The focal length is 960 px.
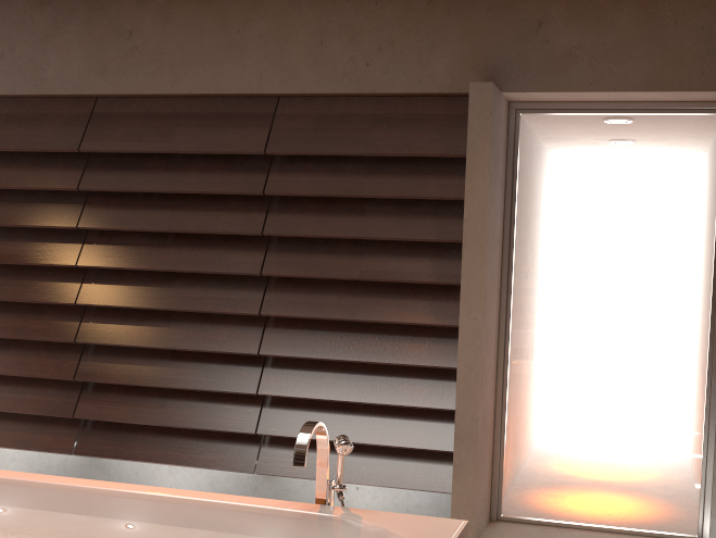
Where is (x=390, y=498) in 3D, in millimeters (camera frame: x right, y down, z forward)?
(156, 1096, 4559)

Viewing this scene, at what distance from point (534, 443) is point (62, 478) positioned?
2310 millimetres

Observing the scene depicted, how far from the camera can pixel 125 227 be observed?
476 cm

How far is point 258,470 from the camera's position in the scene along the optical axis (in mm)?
4568

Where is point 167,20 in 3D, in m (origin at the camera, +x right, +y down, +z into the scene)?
(-0.92, -1.20, 4.77)

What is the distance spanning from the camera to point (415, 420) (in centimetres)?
441

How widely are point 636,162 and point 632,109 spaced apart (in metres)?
0.24

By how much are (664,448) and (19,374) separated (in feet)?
10.5

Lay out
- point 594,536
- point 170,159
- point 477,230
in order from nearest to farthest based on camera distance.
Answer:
point 477,230, point 594,536, point 170,159

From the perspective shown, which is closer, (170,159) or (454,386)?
(454,386)

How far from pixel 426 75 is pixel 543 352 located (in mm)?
1401

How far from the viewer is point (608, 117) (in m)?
4.45

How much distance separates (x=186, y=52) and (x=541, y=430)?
250cm

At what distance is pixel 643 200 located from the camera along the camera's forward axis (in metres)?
4.40

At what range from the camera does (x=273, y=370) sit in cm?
461

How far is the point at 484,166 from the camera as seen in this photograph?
13.4ft

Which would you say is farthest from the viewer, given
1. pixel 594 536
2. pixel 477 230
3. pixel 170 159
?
pixel 170 159

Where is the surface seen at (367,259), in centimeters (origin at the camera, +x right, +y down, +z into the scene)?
(5, -4, 446)

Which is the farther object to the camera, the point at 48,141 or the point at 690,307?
the point at 48,141

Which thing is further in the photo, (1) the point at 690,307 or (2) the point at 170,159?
(2) the point at 170,159

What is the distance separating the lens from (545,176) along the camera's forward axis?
4531 millimetres

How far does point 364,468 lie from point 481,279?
3.54 feet

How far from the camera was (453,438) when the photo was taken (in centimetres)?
432
